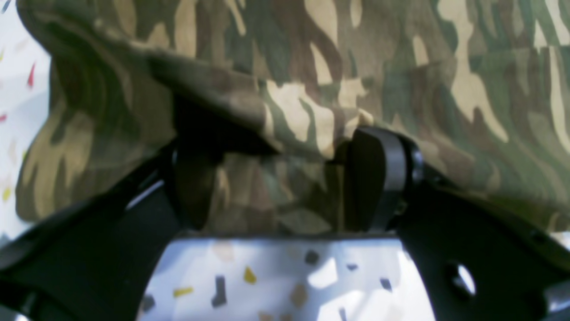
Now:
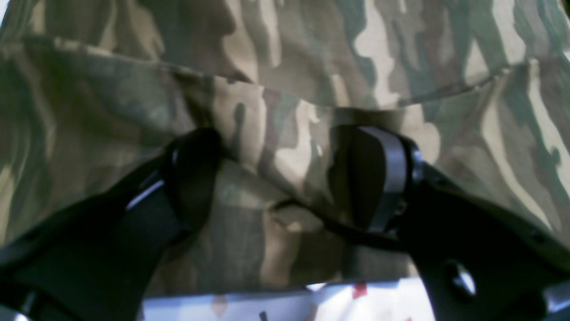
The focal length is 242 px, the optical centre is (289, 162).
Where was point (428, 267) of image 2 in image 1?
on the gripper
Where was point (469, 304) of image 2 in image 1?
on the gripper
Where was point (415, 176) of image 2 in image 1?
on the gripper
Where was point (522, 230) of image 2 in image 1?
on the gripper
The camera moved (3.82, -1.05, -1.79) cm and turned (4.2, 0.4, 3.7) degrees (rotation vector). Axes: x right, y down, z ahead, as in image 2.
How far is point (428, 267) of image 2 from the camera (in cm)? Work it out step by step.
In image 1: it moves with the camera, so can't triangulate
Depth by eye ≈ 7.3 cm
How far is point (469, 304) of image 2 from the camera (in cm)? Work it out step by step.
In image 1: it moves with the camera, so can't triangulate
Depth by eye ≈ 6.0 cm
